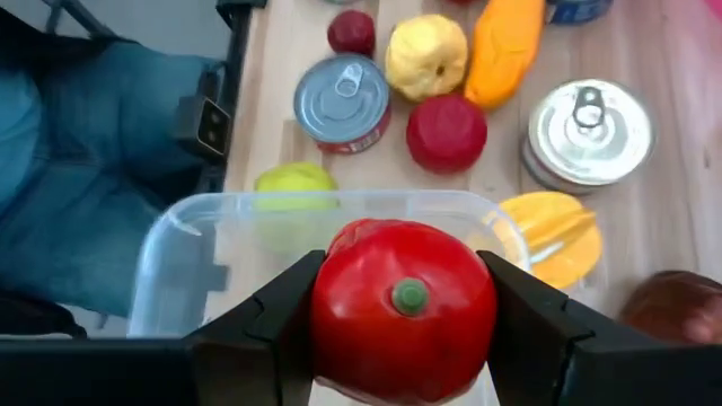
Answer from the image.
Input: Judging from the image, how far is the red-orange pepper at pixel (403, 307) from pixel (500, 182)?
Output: 26.7 centimeters
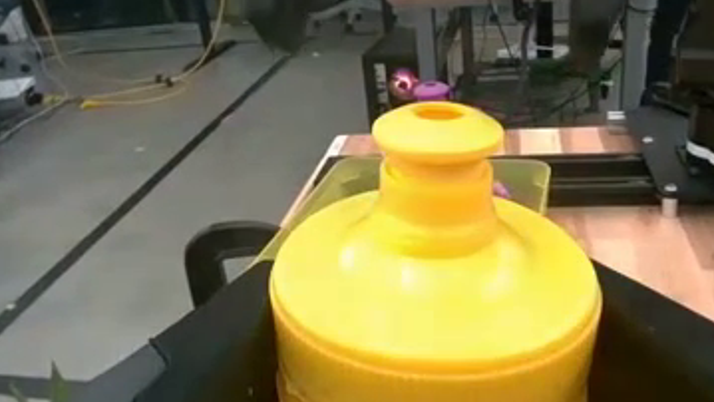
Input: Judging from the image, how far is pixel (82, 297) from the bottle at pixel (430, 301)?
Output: 230.3 centimeters
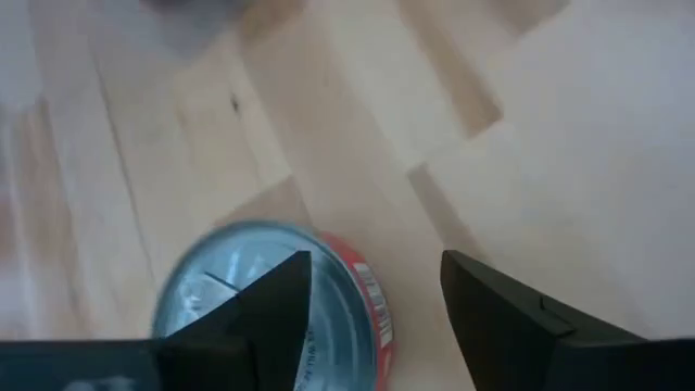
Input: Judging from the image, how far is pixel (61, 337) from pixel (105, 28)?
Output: 19.1 centimeters
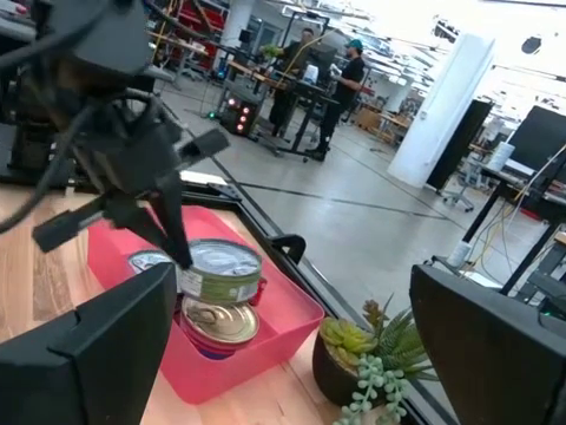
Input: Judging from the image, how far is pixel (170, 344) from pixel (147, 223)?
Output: 11.4 centimeters
